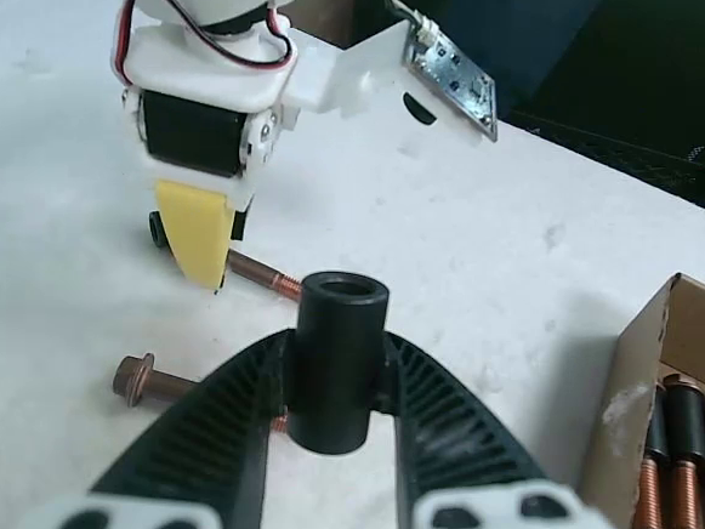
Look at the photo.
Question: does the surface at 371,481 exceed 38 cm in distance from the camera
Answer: no

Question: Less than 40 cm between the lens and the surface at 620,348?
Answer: yes

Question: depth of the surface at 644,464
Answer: 22.8 cm

